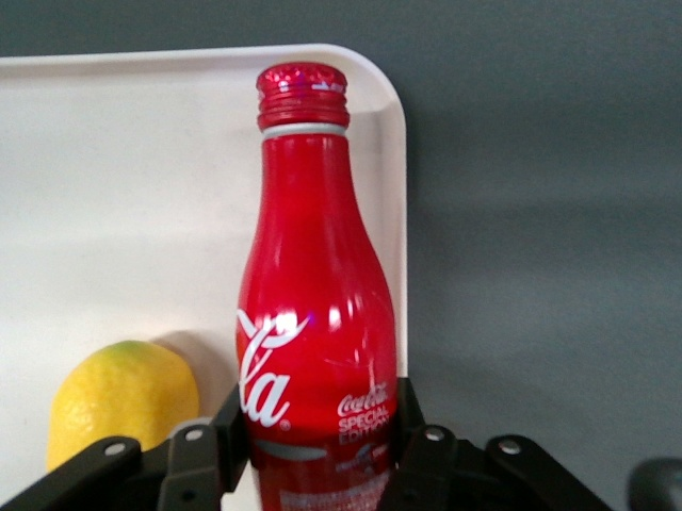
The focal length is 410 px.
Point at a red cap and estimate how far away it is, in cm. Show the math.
Position in the image: (296, 91)
Edge pixels: (259, 96), (344, 93)
Apparent size = sqrt((344 - 259)^2 + (96 - 93)^2) = 85 px
Physical size ≈ 2.5 cm
Depth = focal length * physical size / apparent size = 410 * 2.5 / 85 = 12.1 cm
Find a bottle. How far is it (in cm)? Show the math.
Position in the image: (315, 324)
Edge pixels: (242, 286), (386, 286)
Apparent size = 386 - 242 = 144 px
Physical size ≈ 4.1 cm
Depth = focal length * physical size / apparent size = 410 * 4.1 / 144 = 11.7 cm
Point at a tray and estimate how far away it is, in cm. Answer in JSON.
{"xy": [131, 149], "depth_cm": 18.3}
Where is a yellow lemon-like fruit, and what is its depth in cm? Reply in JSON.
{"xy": [133, 389], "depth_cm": 15.6}
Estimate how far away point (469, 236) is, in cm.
18.3
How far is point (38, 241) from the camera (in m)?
0.191
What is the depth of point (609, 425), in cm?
19.1
